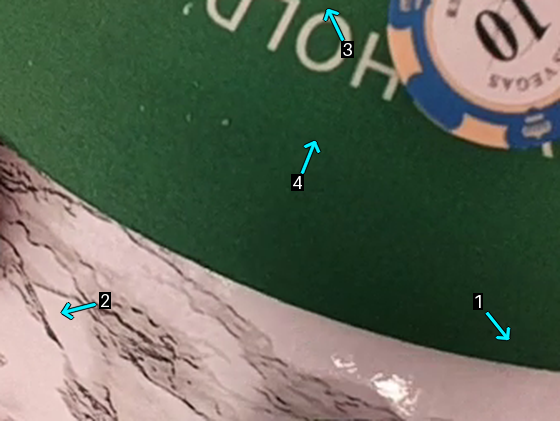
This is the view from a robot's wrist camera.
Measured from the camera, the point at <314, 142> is 10.3 cm away.
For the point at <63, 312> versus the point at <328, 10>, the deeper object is the point at <63, 312>.
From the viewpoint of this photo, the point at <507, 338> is 10.5 cm away.
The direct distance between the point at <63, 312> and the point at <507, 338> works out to 9.6 cm.
